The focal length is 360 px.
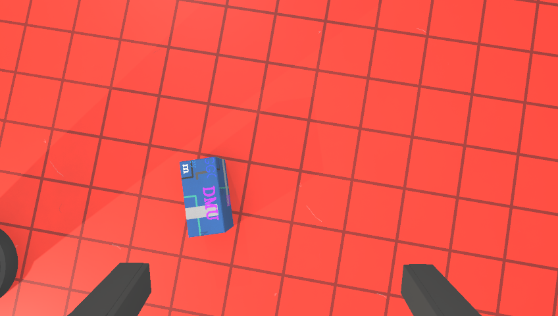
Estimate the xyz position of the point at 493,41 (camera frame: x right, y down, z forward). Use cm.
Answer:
(23.3, -12.7, 38.9)

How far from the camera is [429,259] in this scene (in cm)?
37.6

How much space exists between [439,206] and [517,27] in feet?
0.69

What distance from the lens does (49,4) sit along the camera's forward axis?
410mm

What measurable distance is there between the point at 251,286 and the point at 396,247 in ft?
0.52

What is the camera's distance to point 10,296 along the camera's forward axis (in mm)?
389

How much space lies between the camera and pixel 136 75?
0.40 meters

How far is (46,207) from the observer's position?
39.4 cm

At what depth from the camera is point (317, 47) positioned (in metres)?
0.40

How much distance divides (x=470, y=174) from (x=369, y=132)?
0.12 meters

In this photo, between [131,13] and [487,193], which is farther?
[131,13]

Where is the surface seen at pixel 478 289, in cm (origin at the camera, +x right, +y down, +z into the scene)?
(20.6, 13.7, 37.2)

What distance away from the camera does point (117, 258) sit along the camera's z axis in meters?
0.39

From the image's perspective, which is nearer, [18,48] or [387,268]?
[387,268]

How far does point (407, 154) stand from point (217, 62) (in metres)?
0.23

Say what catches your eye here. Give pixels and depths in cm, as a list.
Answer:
- box [206,196]: 33.8 cm

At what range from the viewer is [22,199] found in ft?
1.30
